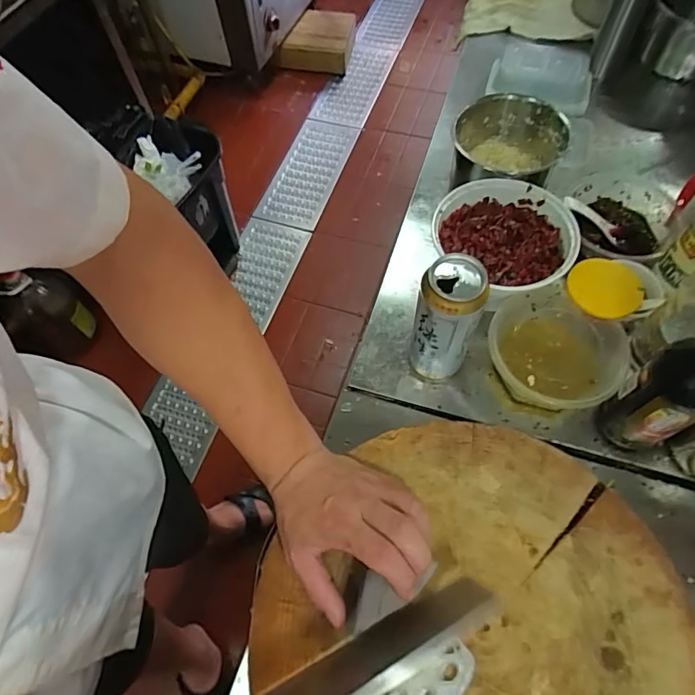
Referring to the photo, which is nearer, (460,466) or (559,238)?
(460,466)

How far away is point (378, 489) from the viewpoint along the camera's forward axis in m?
0.392

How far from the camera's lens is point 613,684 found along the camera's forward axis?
37.6cm

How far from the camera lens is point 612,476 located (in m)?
0.519

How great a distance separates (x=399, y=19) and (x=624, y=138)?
216.3 cm

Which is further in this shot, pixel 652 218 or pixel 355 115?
pixel 355 115

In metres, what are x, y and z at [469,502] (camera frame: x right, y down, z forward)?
(0.115, 0.146, 0.446)

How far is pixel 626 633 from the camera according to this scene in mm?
390

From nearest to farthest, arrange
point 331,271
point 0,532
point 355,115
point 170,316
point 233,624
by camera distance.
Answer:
point 0,532, point 170,316, point 233,624, point 331,271, point 355,115

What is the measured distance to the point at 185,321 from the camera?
0.348m

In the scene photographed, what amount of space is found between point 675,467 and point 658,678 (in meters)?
0.219

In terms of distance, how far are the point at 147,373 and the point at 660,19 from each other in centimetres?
149.0

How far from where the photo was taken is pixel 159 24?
2136mm

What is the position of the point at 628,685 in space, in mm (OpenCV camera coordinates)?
(222, 267, 375)

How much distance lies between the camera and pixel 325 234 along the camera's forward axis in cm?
175.4

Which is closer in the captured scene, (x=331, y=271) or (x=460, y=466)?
(x=460, y=466)

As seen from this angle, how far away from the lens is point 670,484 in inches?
19.95

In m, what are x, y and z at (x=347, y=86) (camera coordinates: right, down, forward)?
(-0.002, -1.175, 2.136)

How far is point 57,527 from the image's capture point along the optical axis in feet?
1.265

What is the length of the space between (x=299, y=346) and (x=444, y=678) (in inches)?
47.83

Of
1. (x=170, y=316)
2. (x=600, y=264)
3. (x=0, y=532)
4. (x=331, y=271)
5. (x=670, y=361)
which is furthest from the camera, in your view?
(x=331, y=271)

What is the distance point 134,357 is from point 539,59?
4.315 ft

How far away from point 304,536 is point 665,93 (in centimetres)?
96.5
